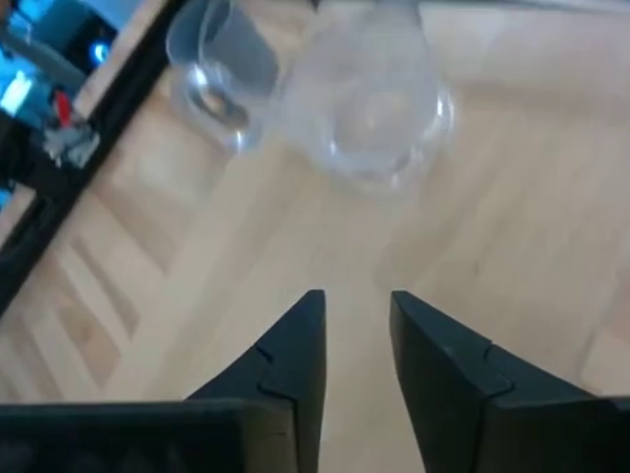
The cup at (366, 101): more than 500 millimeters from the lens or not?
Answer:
No
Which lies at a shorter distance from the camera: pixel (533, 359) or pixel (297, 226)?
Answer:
Pixel (533, 359)
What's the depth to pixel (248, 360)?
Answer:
About 69 millimeters
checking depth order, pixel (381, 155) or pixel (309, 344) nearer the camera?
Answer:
Pixel (309, 344)
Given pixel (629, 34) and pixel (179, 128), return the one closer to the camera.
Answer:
Pixel (629, 34)
